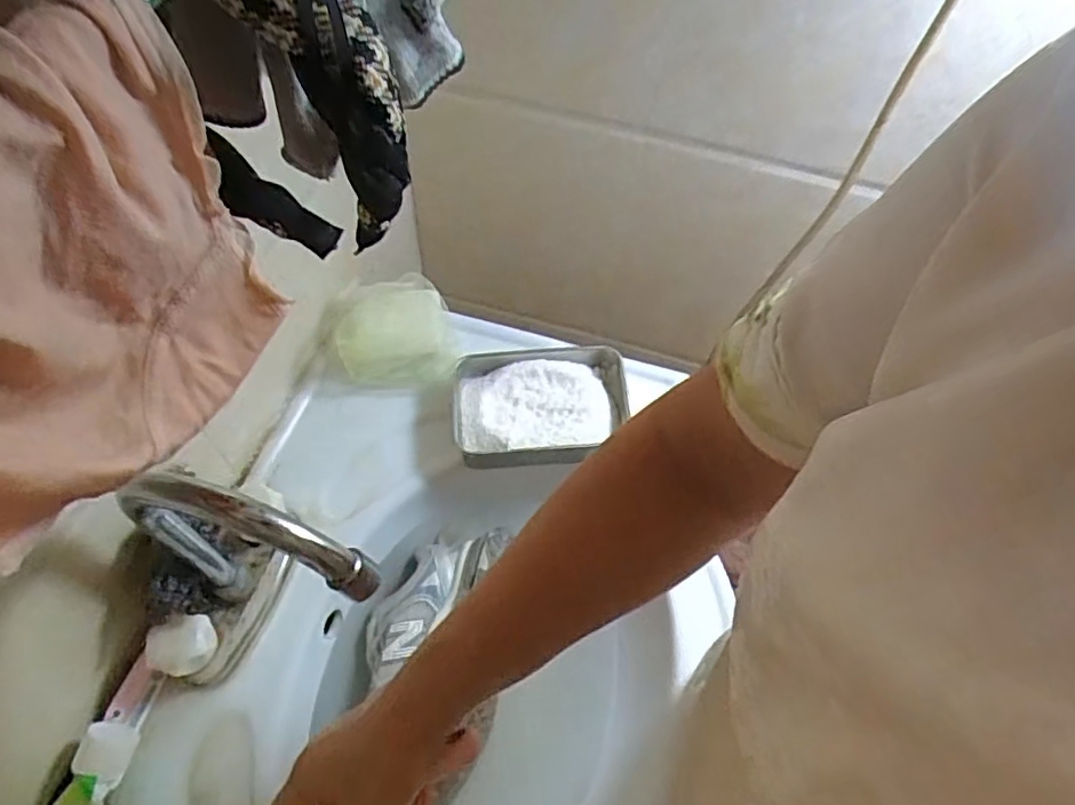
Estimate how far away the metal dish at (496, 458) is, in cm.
61.0
